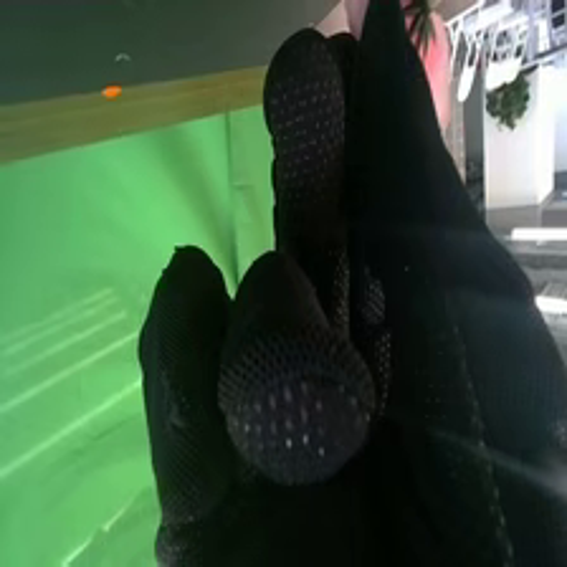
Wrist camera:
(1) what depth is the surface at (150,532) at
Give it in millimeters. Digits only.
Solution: 1190
